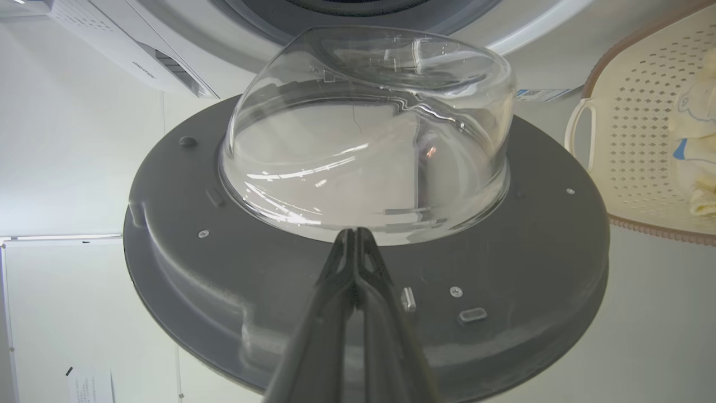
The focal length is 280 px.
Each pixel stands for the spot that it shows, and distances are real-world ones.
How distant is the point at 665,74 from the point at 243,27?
1.672ft

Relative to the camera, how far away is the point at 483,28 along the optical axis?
1.145 ft

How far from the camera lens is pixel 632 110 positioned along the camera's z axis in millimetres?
356

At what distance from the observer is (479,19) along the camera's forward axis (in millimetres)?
341

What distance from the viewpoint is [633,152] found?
364 mm

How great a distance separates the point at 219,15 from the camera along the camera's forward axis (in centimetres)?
29.7

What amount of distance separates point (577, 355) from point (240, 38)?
0.82 m

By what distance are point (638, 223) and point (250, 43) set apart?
530 mm

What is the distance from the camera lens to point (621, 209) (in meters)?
0.36

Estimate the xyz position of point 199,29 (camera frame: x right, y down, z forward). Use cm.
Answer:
(-18.2, -19.8, 31.2)

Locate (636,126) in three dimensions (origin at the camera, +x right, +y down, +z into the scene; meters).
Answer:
(0.372, -0.101, 0.358)

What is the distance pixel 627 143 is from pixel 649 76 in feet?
0.28

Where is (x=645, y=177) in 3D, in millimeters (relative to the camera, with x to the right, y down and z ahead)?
(385, -33, 360)

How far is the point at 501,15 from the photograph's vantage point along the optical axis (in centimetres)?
32.9

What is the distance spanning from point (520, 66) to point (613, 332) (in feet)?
1.67

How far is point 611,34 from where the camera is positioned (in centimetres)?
31.2

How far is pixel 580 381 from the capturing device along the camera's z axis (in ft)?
1.82

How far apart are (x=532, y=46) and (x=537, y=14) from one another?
0.187 ft
